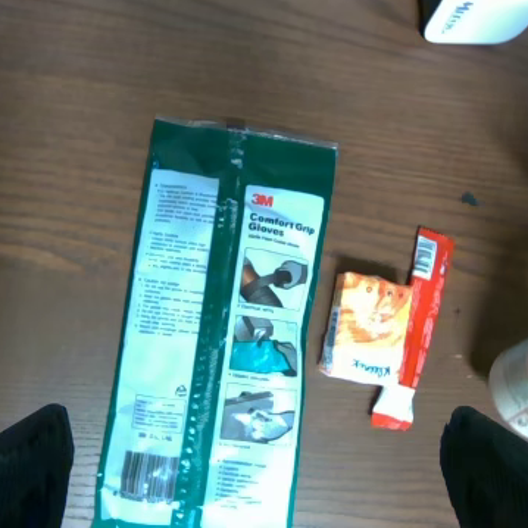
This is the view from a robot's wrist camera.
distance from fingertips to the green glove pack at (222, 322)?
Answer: 23.9 centimeters
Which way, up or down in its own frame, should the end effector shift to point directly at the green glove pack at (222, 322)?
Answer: down
